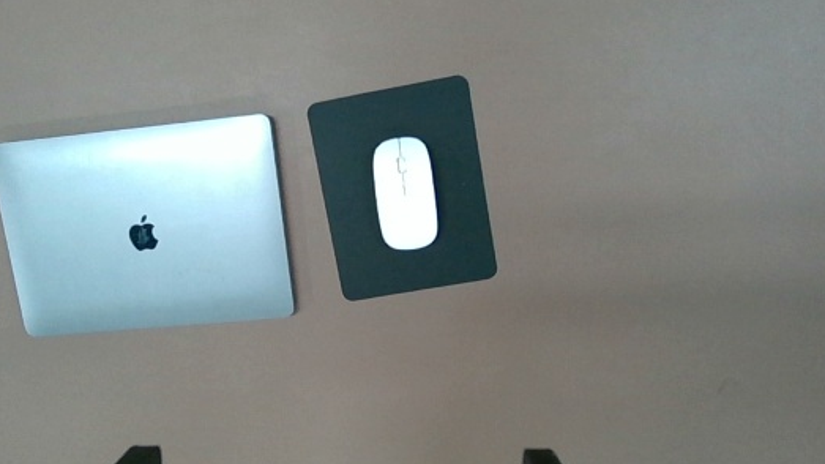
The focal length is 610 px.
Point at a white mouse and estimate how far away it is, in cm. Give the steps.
Location: (401, 163)
Endpoints: (398, 138), (411, 250)
Size in the image = sqrt((411 - 398)^2 + (250 - 138)^2) = 113 px
Actual size ≈ 11.2 cm
Distance from the camera = focal length * actual size / size in the image = 610 * 11.2 / 113 = 60.5 cm
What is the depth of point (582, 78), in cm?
60.1
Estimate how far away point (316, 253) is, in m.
0.645
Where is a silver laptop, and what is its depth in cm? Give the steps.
Location: (142, 226)
Endpoints: (8, 245), (281, 214)
Size in the image = sqrt((281 - 8)^2 + (245 - 214)^2) = 275 px
Actual size ≈ 30.3 cm
Distance from the camera = focal length * actual size / size in the image = 610 * 30.3 / 275 = 67.2 cm
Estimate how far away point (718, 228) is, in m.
0.618
